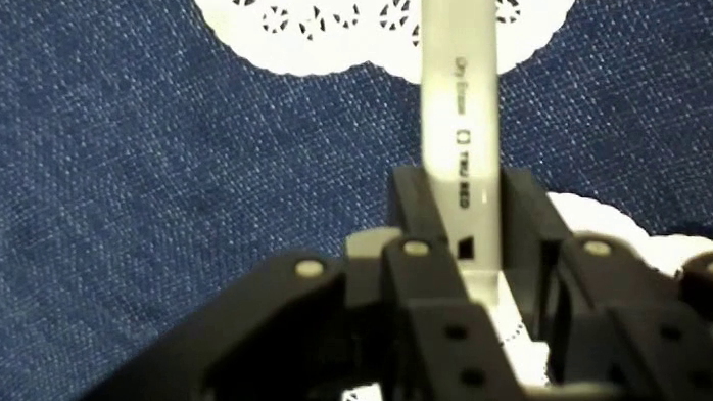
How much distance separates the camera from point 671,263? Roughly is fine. ~336 mm
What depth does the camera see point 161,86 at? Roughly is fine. ~325 mm
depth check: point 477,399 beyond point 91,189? No
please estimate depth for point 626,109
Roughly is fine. ~309 mm
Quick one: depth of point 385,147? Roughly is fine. ~328 mm
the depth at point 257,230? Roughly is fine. ~356 mm
